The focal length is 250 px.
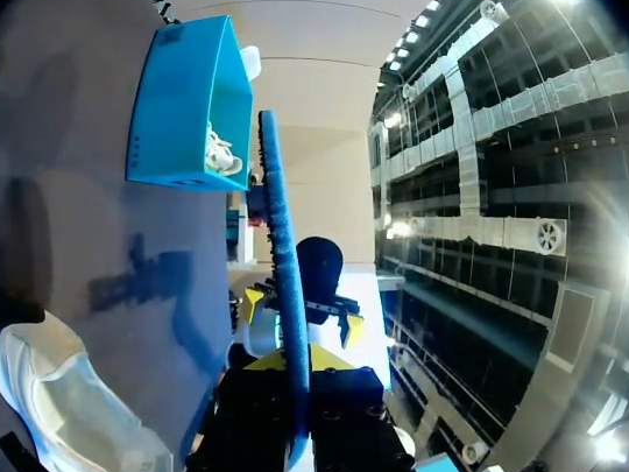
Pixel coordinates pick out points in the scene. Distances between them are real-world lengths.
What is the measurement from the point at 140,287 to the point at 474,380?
581.9 centimetres

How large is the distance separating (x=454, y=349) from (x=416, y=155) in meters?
4.909

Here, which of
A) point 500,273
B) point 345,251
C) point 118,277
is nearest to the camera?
point 118,277

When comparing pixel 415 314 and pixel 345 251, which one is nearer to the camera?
pixel 345 251

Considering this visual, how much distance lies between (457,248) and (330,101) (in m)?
4.419

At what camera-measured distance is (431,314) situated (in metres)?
5.482

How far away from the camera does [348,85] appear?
2186 millimetres

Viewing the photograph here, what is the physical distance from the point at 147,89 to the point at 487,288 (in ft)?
18.215

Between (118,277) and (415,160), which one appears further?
(415,160)

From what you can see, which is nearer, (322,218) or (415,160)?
(322,218)

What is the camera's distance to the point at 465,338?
4.275 m

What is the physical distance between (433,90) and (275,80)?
500.0 cm

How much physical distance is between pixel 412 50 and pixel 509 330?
6.917m

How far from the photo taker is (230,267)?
1.733 metres

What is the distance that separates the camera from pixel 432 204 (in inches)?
223.68

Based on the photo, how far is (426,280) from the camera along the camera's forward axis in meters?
5.973

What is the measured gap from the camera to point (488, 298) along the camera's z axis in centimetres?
401.9

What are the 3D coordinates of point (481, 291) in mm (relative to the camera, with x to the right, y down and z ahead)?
(3538, 1117, 4227)

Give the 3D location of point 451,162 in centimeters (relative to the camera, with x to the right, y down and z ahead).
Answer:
(324.7, -177.2, 502.5)

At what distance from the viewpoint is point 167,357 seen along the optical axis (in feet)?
1.324

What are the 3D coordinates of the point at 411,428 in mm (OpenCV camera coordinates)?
(2893, 5457, 5071)

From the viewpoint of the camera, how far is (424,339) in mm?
5566

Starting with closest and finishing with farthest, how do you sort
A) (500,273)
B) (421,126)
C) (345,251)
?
(345,251), (500,273), (421,126)
